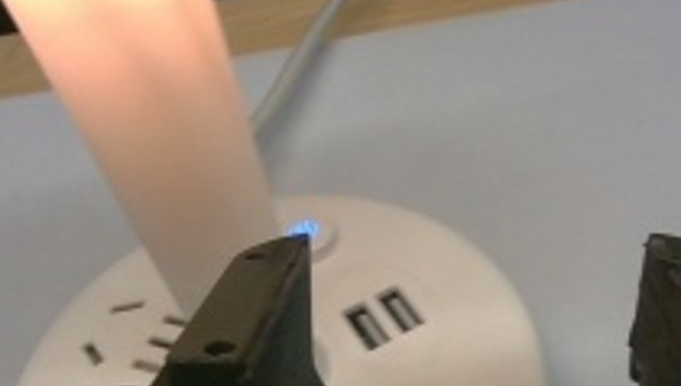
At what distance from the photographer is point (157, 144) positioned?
102 millimetres

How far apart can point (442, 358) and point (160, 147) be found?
0.077 meters

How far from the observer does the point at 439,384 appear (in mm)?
142

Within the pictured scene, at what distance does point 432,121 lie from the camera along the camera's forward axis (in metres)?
0.257

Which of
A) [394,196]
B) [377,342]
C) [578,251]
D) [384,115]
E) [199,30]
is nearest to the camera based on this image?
[199,30]

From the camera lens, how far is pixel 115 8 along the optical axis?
0.291 feet

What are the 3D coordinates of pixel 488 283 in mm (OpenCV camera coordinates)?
(35, 21, 161)

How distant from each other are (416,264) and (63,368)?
0.083 metres

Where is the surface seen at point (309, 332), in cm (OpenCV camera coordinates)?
(-0.4, 1.9, 9.4)

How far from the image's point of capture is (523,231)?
21.0cm

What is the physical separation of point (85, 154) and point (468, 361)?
183 millimetres

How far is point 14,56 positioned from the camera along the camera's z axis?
38.1cm

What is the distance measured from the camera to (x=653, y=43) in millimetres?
273

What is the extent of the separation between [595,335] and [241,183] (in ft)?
0.389

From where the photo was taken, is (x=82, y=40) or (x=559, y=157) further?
(x=559, y=157)

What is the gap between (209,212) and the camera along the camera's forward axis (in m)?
0.098

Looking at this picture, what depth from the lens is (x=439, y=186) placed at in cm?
23.1

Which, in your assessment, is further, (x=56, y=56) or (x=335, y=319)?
(x=335, y=319)

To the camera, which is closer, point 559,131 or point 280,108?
point 559,131

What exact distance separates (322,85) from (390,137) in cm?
4.5

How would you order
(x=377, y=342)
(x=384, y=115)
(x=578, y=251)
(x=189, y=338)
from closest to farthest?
1. (x=189, y=338)
2. (x=377, y=342)
3. (x=578, y=251)
4. (x=384, y=115)

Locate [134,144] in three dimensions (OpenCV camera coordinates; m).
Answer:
(-0.028, -0.006, 0.101)

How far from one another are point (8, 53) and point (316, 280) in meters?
0.284
